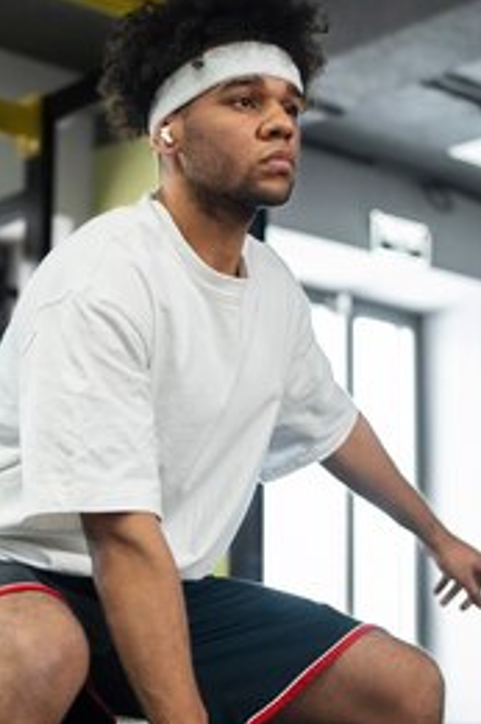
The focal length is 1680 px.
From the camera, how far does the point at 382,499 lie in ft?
6.84

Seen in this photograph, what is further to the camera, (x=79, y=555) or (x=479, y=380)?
(x=479, y=380)

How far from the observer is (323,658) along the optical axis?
5.83ft

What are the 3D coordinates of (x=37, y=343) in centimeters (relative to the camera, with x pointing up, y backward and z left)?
(2, -166, 20)

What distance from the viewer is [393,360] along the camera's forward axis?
7862mm

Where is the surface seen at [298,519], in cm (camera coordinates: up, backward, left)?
(-70, -744, -26)

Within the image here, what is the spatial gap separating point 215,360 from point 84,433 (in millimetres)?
278

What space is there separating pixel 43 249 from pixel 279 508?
330 centimetres

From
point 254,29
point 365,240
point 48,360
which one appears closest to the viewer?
point 48,360

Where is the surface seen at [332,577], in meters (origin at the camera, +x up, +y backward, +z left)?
(-0.96, -7.46, -0.41)

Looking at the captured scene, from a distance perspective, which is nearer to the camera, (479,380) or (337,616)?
(337,616)

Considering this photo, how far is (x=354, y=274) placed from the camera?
24.0 ft

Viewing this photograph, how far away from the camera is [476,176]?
7.33m

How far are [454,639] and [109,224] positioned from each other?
6042mm

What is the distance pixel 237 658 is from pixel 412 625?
6040mm

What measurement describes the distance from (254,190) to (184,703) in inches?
23.8

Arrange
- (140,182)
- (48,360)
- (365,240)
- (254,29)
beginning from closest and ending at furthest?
(48,360), (254,29), (140,182), (365,240)

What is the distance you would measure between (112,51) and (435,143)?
16.3 ft

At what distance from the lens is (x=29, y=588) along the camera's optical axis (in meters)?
1.59

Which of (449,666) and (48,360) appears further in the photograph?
(449,666)

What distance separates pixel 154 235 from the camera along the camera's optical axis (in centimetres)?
182

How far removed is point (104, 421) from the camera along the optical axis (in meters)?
1.59

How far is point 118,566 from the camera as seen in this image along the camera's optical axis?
156cm
